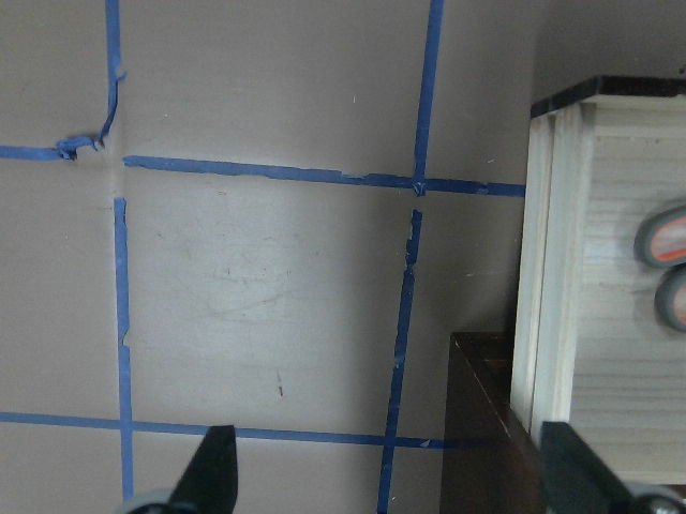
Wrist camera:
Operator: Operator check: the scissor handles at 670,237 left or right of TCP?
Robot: right
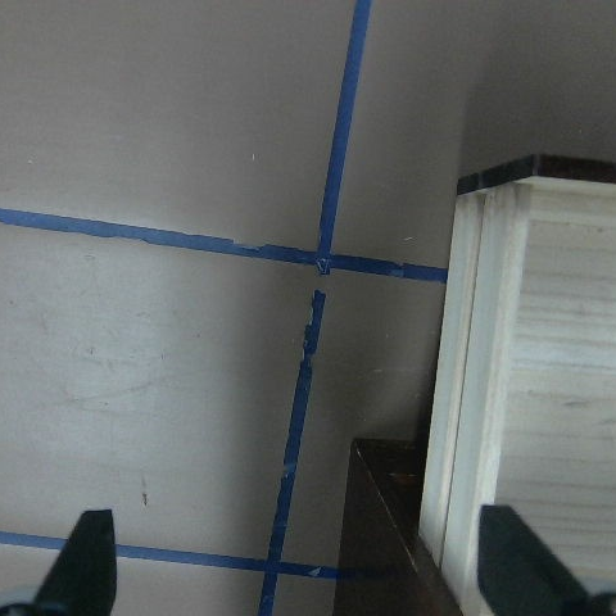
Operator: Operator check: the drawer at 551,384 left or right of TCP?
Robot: right
